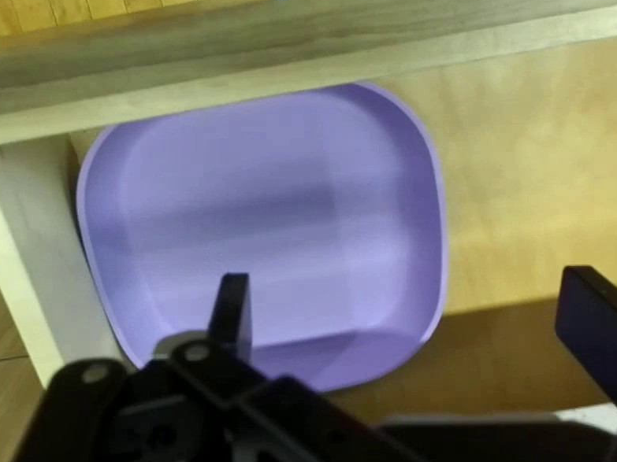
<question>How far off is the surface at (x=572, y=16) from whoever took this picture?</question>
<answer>19.1 cm.</answer>
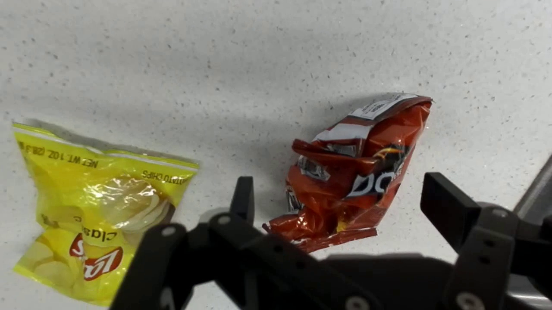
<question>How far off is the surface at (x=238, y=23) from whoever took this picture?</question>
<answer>21.1 cm.</answer>
